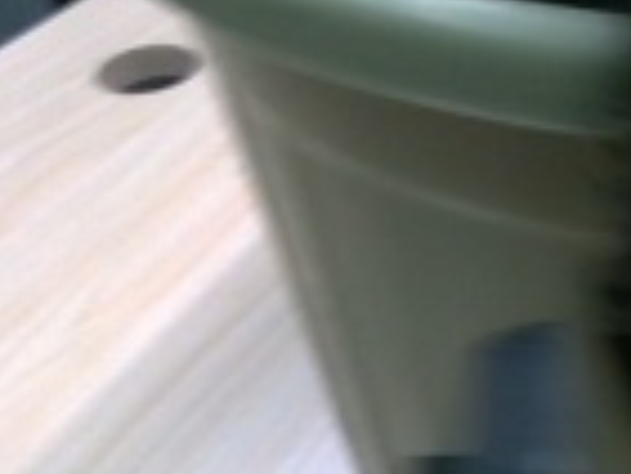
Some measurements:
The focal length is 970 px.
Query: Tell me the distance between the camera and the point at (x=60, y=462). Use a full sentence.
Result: The picture puts the point at (x=60, y=462) at a depth of 32.4 cm.
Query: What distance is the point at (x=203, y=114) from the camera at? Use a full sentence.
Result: From the lens, the point at (x=203, y=114) is about 48.3 cm away.
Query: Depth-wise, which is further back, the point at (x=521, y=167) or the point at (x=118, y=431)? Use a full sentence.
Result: Comparing how far the point at (x=521, y=167) and the point at (x=118, y=431) are from the camera, the farther is the point at (x=118, y=431).
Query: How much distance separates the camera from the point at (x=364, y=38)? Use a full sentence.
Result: Judging by eye, the point at (x=364, y=38) is 10.1 cm from the camera.
